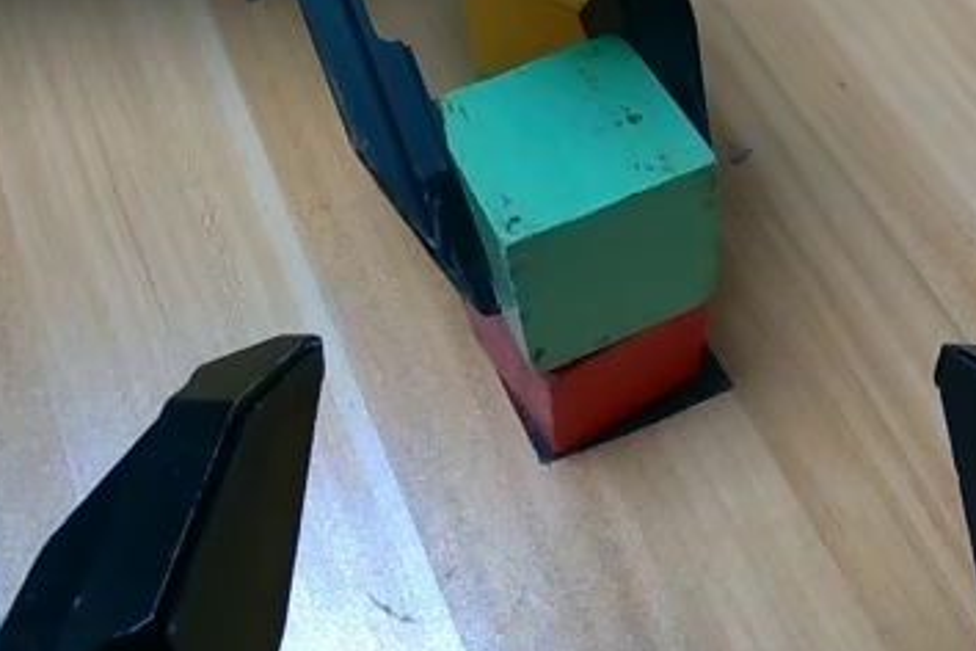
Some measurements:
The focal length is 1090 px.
How much jaw opening does the green block at (585, 202) require? No need to be exact. Reply in plain English. Something like 43 millimetres.
Compare the depth of the green block at (585, 202) and the yellow block at (527, 6). Which is farther? Reply in plain English. It's the yellow block.
